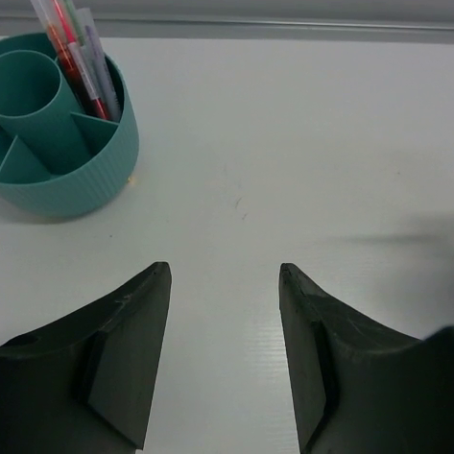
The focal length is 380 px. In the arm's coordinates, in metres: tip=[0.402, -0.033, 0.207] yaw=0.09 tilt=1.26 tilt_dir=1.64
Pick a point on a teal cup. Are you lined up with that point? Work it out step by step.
Teal cup: at (14, 127)
Spot straight below the gripper: (217, 330)
Error right in the image ≈ -0.155 m
Error up in the image ≈ 0.132 m
Image right, in the arm's axes = (cos(yaw), sin(yaw)) = (cos(0.09), sin(0.09)) = (0.996, 0.090)
Image up, in the arm's axes = (-sin(yaw), cos(yaw)) = (-0.090, 0.996)
Move = error right · image right + error up · image up = -0.155 · (0.996, 0.090) + 0.132 · (-0.090, 0.996) = (-0.166, 0.118) m
Goal = tip + move = (0.402, -0.033) + (-0.166, 0.118) = (0.236, 0.085) m
Distance to move = √((-0.166)² + 0.118²) = 0.204 m
Lined up (within 0.02 m)? 0.204 ≥ 0.02, so no
